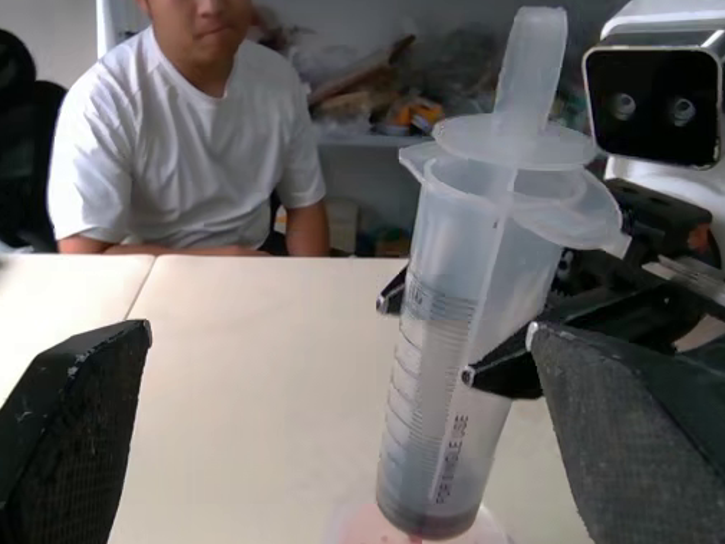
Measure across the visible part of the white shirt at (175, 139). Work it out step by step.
True size ≈ 48.9 cm
Endpoints: (56, 130), (316, 150)
Size in the image = √((316 − 56)² + (150 − 130)²) = 261 px
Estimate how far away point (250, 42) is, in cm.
102.2
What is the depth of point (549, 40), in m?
0.134
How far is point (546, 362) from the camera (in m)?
0.098
